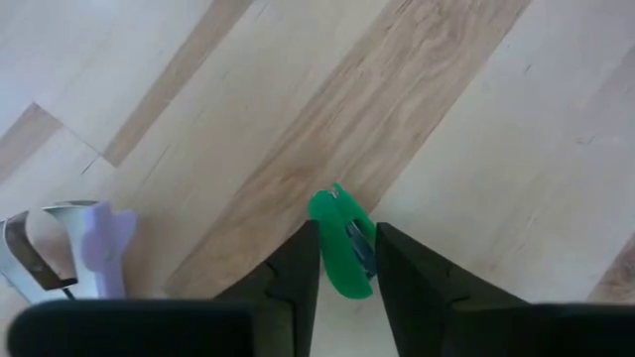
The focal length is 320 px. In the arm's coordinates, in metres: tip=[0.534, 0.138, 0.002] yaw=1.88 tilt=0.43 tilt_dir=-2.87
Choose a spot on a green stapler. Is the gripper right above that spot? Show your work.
Green stapler: pixel (339, 246)
Where the gripper would land: (348, 234)
Gap right in the picture ≈ -0.002 m
Gap up in the picture ≈ -0.004 m
Picture right, in the arm's axes = (cos(yaw), sin(yaw)) = (cos(1.88), sin(1.88)) = (-0.304, 0.953)
Picture up, in the arm's axes = (-sin(yaw), cos(yaw)) = (-0.953, -0.304)
Move = gap right * picture right + gap up * picture up = -0.002 * (-0.304, 0.953) + (-0.004) * (-0.953, -0.304) = (0.004, -0.001) m
Target = tip + move = (0.534, 0.138) + (0.004, -0.001) = (0.538, 0.137) m
Length of the move = sqrt(0.004^2 + (-0.001)^2) = 0.004 m
Lined up (within 0.02 m)? 0.004 < 0.02, so yes
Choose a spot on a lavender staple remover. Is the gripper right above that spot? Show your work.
Lavender staple remover: pixel (74, 244)
Where the gripper would land: (348, 234)
Gap right in the picture ≈ -0.090 m
Gap up in the picture ≈ -0.004 m
Picture right, in the arm's axes = (cos(yaw), sin(yaw)) = (cos(1.88), sin(1.88)) = (-0.304, 0.953)
Picture up, in the arm's axes = (-sin(yaw), cos(yaw)) = (-0.953, -0.304)
Move = gap right * picture right + gap up * picture up = -0.090 * (-0.304, 0.953) + (-0.004) * (-0.953, -0.304) = (0.031, -0.085) m
Target = tip + move = (0.534, 0.138) + (0.031, -0.085) = (0.565, 0.053) m
Length of the move = sqrt(0.031^2 + (-0.085)^2) = 0.090 m
Lined up (within 0.02 m)? 0.090 >= 0.02, so no
